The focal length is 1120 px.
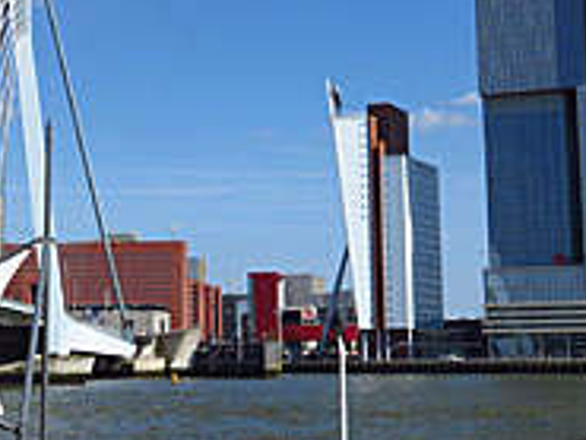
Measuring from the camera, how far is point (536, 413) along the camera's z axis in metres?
74.2

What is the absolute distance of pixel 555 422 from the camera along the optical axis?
6548cm

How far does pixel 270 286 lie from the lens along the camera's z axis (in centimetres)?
1260

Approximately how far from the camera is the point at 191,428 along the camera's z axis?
64.0 meters

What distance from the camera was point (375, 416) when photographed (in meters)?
72.8

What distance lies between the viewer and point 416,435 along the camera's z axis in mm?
56506

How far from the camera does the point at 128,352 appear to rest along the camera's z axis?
65.6m
